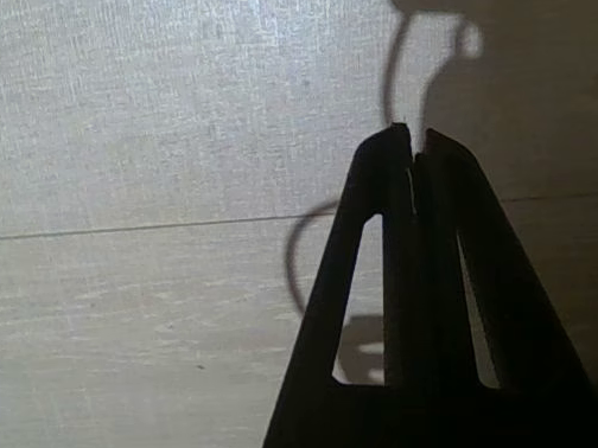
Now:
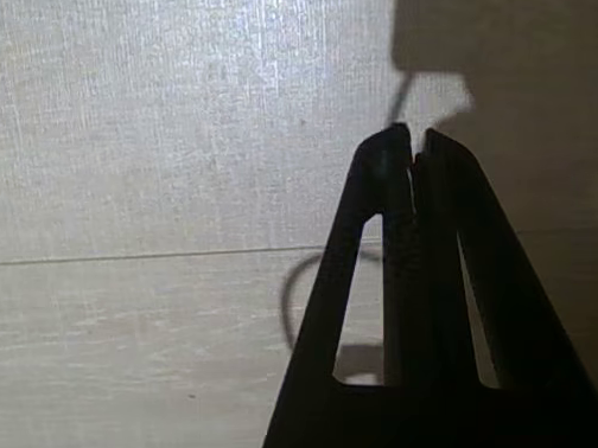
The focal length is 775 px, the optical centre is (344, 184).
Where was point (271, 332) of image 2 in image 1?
[279, 302]
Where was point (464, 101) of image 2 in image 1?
[481, 56]
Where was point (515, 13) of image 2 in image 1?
out of view
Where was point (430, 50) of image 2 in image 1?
out of view
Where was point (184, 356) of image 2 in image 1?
[191, 328]
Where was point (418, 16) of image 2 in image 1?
out of view
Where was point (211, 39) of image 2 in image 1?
out of view
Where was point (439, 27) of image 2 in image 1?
out of view
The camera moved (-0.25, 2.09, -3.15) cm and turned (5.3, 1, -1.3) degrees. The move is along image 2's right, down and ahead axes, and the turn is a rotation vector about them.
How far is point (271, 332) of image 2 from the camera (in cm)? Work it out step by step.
In image 1: (279, 302)
Lens distortion: small
Without the rotation = (279, 302) rotated by (-5.3, -1, 1.3) degrees = (260, 375)
Disparity in y = 375 - 332 = 43 px
Pixels from centre = 375 - 184 = 191 px
Depth = (focal length × move down - pixels from centre × move ahead) / disparity = (775 × 2.09 - 191 × (-3.15)) / 43 = (1619.75 - (-601.65)) / 43 = 2221.4 / 43 = 51.7 cm
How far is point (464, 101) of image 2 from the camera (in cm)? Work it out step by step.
In image 1: (481, 56)
Lens distortion: small
Without the rotation = (481, 56) rotated by (-5.3, -1, 1.3) degrees = (468, 132)
Disparity in y = 132 - 101 = 31 px
Pixels from centre = 132 - 184 = -52 px
Depth = (focal length × move down - pixels from centre × move ahead) / disparity = (775 × 2.09 - (-52) × (-3.15)) / 31 = (1619.75 - 163.8) / 31 = 1455.95 / 31 = 47.0 cm
